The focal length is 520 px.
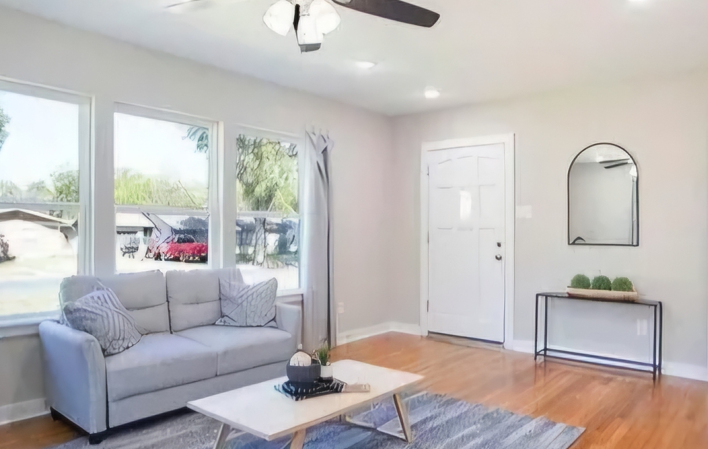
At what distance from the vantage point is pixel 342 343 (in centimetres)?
527

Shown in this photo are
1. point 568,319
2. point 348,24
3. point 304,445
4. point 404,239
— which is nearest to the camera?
point 304,445

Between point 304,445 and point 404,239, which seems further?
point 404,239

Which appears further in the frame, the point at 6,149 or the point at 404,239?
the point at 404,239

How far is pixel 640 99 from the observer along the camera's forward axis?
4270mm

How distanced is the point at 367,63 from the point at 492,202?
1.99 m

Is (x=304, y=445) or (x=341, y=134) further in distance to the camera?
(x=341, y=134)

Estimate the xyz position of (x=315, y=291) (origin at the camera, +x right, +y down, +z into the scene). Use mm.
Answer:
(-347, 627, 4876)

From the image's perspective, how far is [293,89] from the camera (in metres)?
4.97

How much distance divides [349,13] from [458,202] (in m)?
2.76

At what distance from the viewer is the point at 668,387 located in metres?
3.76

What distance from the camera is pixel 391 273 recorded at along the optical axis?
5.96 m

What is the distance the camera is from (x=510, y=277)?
16.4 ft

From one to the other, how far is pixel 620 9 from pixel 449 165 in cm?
269

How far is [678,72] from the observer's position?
405 cm

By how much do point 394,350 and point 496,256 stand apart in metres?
1.38

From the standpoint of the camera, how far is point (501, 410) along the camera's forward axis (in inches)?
130

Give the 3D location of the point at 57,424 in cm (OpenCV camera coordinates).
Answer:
(-176, 119, 321)

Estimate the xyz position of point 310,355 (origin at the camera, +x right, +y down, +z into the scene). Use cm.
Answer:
(-23, 70, 279)

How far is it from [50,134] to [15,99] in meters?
0.27

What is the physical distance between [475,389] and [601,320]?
4.97ft

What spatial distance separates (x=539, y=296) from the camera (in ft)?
15.8

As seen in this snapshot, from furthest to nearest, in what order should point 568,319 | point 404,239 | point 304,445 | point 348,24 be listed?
point 404,239
point 568,319
point 348,24
point 304,445
